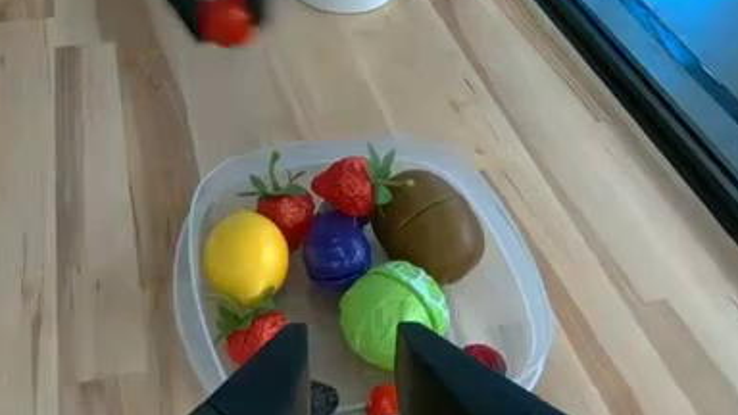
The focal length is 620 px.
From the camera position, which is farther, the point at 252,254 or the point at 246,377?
the point at 252,254

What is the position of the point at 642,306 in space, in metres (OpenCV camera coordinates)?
(0.156, 0.058, 0.375)

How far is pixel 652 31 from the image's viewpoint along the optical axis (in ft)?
8.193

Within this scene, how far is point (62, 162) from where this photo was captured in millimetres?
377

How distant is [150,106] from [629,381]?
0.341 metres

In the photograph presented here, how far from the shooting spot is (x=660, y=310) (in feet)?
1.233

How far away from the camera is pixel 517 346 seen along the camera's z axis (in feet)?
1.119

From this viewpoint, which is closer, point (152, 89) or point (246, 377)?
point (246, 377)

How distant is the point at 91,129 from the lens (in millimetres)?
401

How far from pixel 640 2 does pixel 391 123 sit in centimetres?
253.0

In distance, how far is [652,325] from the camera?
0.367 m

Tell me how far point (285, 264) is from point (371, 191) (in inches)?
2.41

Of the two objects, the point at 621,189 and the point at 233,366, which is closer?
the point at 233,366

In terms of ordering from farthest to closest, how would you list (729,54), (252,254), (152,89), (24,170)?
1. (729,54)
2. (152,89)
3. (24,170)
4. (252,254)

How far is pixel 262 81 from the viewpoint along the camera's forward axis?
0.461 meters

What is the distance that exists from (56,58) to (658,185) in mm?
435

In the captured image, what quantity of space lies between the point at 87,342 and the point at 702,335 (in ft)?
1.102

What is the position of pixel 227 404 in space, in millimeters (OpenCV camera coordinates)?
(-17, 23, 72)

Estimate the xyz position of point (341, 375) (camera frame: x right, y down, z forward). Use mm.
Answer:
(-15, 85, 312)

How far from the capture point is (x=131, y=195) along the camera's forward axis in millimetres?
370

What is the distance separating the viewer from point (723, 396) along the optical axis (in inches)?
13.50

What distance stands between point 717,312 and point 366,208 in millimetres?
217

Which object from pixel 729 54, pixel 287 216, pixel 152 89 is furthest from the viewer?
pixel 729 54
